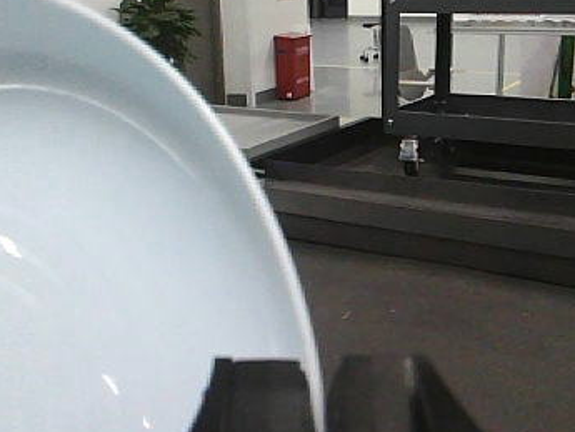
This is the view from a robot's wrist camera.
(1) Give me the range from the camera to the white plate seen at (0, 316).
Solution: around 166 millimetres
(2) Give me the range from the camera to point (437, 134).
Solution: around 1791 millimetres
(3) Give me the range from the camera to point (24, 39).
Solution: around 166 millimetres
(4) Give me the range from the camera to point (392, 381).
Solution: around 105 millimetres
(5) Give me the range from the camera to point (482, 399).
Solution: around 812 millimetres
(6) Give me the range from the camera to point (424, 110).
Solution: around 1940 millimetres
